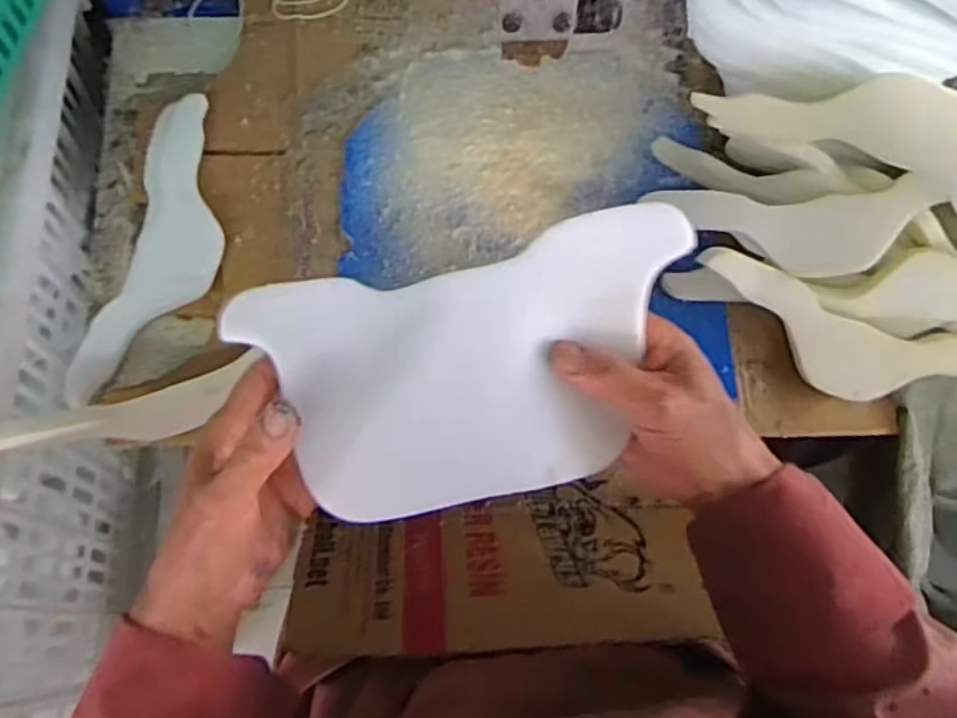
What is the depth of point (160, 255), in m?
0.56
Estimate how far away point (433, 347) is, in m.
0.37
